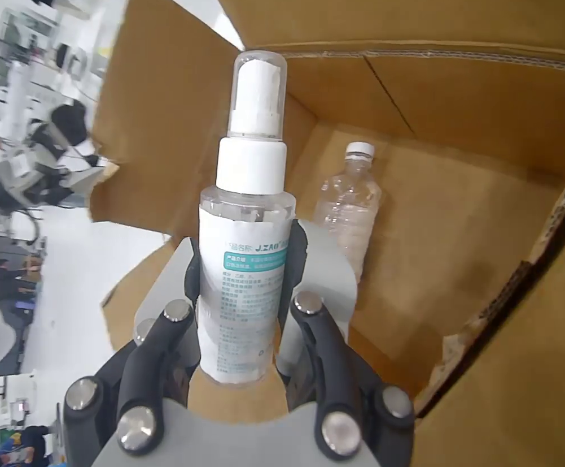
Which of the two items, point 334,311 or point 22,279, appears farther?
point 22,279

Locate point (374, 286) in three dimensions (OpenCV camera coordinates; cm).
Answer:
(10.3, 6.3, 32.4)

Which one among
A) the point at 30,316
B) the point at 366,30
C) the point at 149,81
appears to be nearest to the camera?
the point at 366,30

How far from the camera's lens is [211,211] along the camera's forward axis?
0.099m

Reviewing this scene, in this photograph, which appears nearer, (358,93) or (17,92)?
(358,93)

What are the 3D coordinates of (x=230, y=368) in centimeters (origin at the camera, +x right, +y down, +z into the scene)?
(-2.4, 6.0, 11.5)

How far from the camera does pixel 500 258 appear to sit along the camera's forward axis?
0.851 feet

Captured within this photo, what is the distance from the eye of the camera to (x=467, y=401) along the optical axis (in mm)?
132

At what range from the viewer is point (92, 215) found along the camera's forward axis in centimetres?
25.0

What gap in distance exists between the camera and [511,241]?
10.10 inches

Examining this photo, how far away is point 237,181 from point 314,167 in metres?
0.315

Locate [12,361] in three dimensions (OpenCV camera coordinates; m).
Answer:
(-4.998, 2.378, 4.116)

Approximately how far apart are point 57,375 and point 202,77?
4446 millimetres

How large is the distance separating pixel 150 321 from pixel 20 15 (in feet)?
24.400

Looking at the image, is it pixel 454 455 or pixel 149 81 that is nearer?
pixel 454 455

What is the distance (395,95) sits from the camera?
0.253 m

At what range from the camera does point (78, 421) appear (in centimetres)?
5.4

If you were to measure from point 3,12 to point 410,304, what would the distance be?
7558 mm

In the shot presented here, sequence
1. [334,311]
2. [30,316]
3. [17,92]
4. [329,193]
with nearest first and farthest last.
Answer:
1. [334,311]
2. [329,193]
3. [17,92]
4. [30,316]

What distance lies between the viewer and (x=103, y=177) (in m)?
0.247

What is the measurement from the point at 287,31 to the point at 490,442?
300 mm

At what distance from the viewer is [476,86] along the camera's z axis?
7.60 inches
